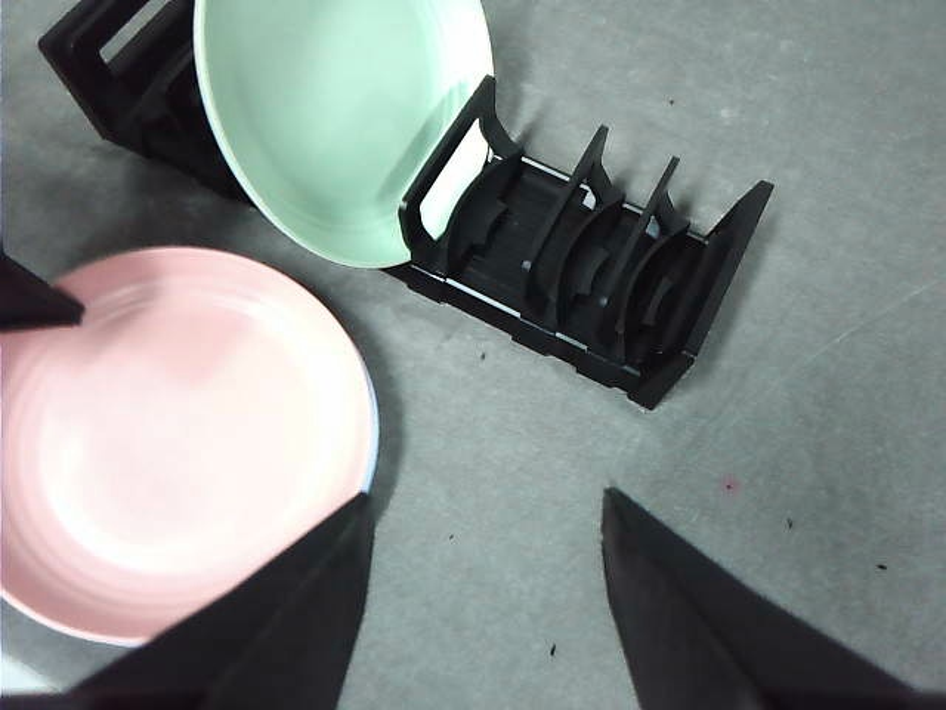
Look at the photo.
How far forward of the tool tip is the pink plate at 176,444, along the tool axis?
21.7 centimetres.
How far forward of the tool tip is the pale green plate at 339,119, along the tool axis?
29.5 centimetres.
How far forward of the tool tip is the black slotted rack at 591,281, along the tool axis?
29.2 centimetres.
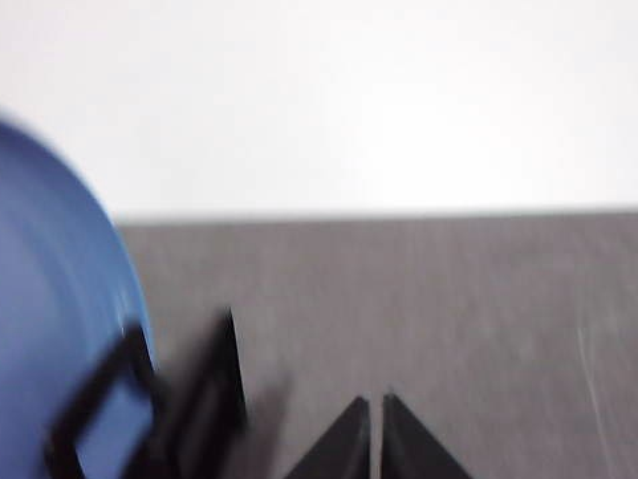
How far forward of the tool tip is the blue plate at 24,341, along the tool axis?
17.2 centimetres.
